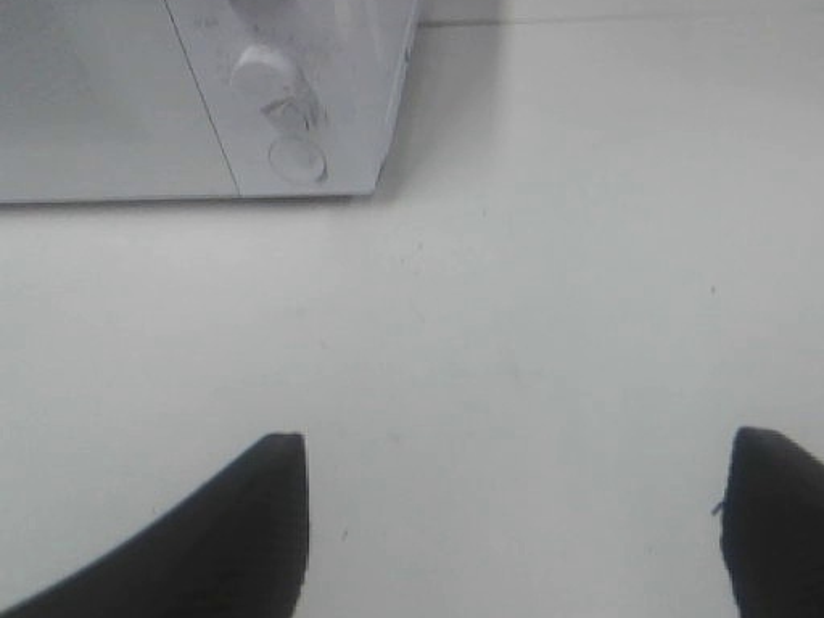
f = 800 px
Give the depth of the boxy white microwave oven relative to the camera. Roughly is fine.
0.47 m
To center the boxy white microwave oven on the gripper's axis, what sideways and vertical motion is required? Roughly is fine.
Left: 0.18 m / up: 0.02 m
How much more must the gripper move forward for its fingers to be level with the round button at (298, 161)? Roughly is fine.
0.41 m
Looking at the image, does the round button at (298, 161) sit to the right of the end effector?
Nope
